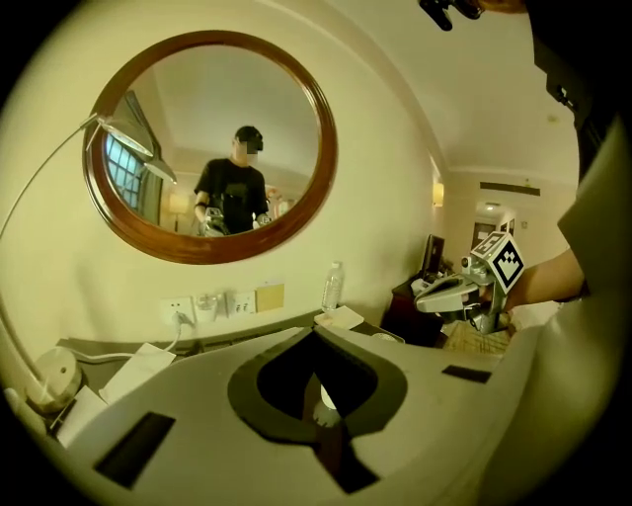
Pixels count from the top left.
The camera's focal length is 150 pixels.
What depth would a depth sensor at the camera report for the spot at pixel (225,154) in m? Leave out the unit.
0.328
If I'm looking through this camera, how far away is the spot at pixel (417,178) in m? Leave out the unit.
1.179
Is the gap between the camera and the spot at pixel (257,179) smaller than 1 m? (yes/no)
Yes.
What is the true 3D distance from the spot at pixel (417,178) to the spot at pixel (403,175) in m? Leave out the unit.
0.403
